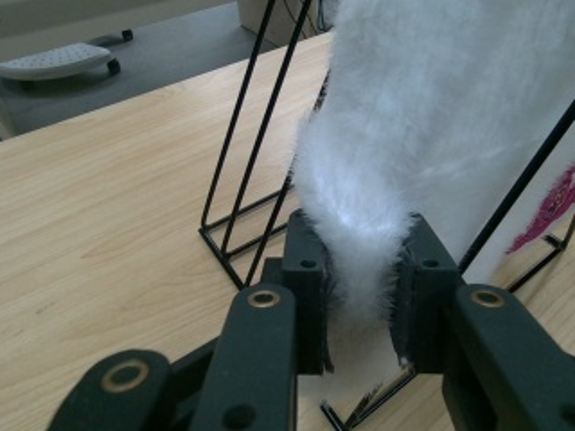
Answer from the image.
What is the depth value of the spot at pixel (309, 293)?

7.8cm

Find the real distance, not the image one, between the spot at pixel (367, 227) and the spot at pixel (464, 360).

3.4cm

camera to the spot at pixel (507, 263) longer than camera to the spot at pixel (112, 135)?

No

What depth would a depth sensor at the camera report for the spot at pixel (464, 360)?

6.7cm

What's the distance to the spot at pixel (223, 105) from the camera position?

39.4cm

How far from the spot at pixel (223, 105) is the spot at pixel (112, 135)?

10.7cm

